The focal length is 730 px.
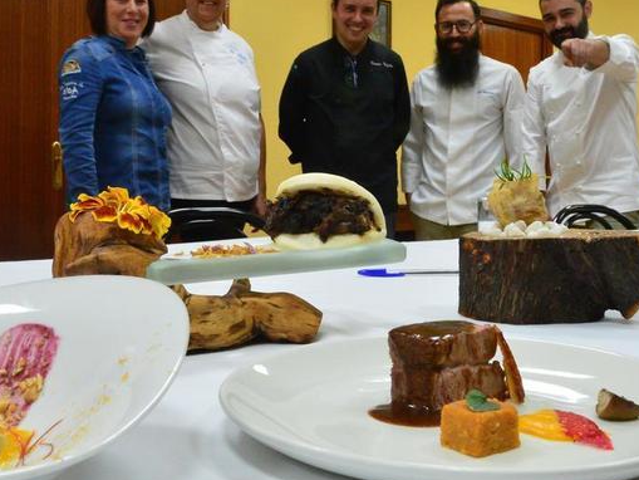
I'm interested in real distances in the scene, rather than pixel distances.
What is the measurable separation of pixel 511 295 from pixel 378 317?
0.65 ft

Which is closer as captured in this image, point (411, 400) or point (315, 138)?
point (411, 400)

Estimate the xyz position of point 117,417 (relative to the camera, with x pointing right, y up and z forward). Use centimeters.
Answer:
(-12, -11, 45)

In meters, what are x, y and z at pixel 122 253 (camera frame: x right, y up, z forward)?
(-0.23, -0.02, 0.86)

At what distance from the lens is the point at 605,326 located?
3.47ft

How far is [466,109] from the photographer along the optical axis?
126 inches

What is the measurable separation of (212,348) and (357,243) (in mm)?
261

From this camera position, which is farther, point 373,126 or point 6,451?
point 373,126

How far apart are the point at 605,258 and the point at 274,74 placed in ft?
10.2

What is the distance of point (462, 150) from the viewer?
318cm

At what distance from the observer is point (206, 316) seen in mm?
881

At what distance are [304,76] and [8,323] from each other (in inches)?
98.9

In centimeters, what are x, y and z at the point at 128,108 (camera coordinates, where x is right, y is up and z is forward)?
(-62, 43, 239)

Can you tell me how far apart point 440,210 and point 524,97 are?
0.66m

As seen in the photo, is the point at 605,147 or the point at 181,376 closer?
the point at 181,376

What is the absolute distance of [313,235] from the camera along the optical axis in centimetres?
103

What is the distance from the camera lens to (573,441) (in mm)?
533

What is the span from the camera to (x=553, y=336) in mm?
992

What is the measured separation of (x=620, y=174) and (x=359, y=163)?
1166 millimetres

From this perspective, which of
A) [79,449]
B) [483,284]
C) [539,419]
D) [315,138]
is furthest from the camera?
[315,138]

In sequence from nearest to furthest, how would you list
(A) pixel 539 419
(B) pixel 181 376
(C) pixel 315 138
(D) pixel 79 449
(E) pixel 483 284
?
(D) pixel 79 449 → (A) pixel 539 419 → (B) pixel 181 376 → (E) pixel 483 284 → (C) pixel 315 138

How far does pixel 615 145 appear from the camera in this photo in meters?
3.14

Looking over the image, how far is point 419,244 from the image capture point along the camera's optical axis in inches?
85.0
